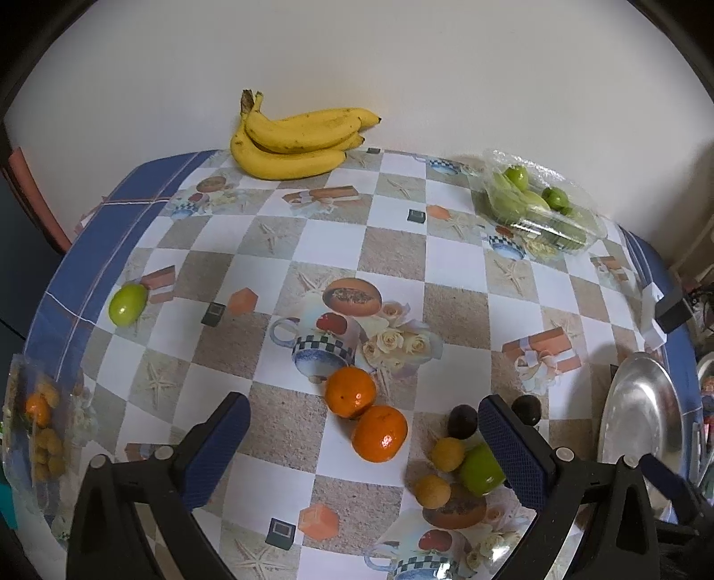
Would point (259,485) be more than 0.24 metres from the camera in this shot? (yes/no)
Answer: No
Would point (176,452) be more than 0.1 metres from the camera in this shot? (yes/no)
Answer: No
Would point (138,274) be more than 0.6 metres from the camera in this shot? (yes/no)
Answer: No
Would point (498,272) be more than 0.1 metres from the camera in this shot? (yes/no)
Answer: Yes
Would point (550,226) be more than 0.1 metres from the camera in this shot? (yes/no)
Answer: Yes
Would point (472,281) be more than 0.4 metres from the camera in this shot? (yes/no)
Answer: No
